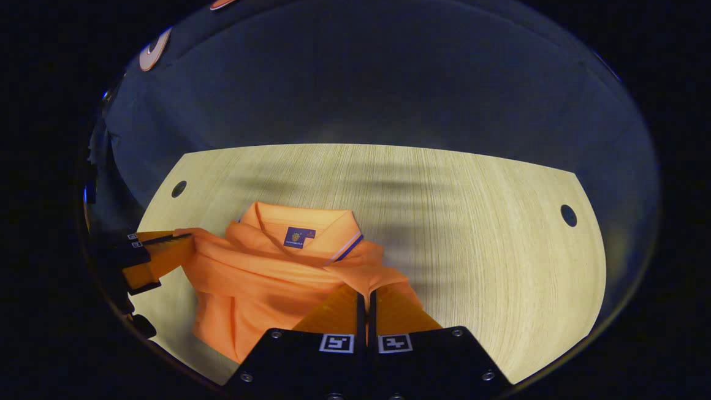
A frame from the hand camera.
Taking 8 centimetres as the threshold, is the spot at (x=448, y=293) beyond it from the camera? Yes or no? yes
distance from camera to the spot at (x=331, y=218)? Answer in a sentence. The distance between the lens and the spot at (x=331, y=218) is 24.0 centimetres.
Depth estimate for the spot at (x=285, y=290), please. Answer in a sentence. From the viewpoint of this photo, the spot at (x=285, y=290) is 17.7 centimetres away.
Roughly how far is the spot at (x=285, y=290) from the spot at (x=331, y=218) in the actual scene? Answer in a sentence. distance from the spot at (x=285, y=290) to the spot at (x=331, y=218) is roughly 11.1 centimetres
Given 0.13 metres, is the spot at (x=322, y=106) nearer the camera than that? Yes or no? no
